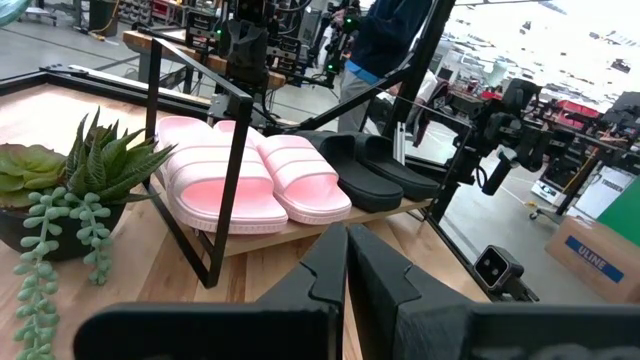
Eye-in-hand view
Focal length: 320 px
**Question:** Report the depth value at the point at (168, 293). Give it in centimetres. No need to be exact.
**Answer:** 29 centimetres

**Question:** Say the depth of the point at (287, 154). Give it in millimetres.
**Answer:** 386 millimetres

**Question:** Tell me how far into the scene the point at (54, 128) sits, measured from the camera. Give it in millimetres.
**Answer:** 486 millimetres

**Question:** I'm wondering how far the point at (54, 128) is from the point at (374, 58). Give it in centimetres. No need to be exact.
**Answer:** 210 centimetres

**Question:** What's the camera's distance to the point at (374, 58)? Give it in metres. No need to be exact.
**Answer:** 2.27 metres

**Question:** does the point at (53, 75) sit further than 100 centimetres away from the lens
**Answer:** No

